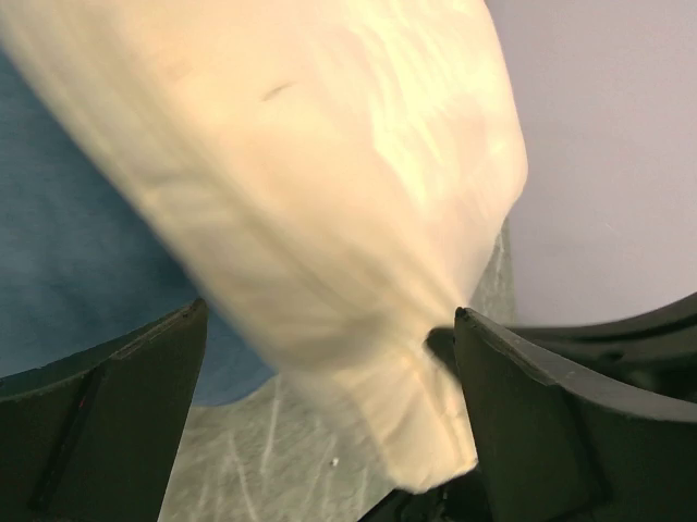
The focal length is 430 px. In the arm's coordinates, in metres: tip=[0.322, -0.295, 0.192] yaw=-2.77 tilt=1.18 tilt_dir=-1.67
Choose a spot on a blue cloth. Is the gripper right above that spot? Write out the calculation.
Blue cloth: at (88, 276)
Spot straight below the gripper: (141, 307)
Offset right in the picture ≈ -0.029 m
Offset up in the picture ≈ 0.018 m
Picture right, in the arm's axes = (cos(yaw), sin(yaw)) = (cos(-2.77), sin(-2.77)) = (-0.932, -0.363)
Picture up, in the arm's axes = (-sin(yaw), cos(yaw)) = (0.363, -0.932)
Move = offset right × picture right + offset up × picture up = -0.029 × (-0.932, -0.363) + 0.018 × (0.363, -0.932) = (0.034, -0.006) m
Target = tip + move = (0.322, -0.295) + (0.034, -0.006) = (0.356, -0.301) m
Distance to move = √(0.034² + (-0.006)²) = 0.035 m
Lined up (within 0.02 m)? 0.035 ≥ 0.02, so no
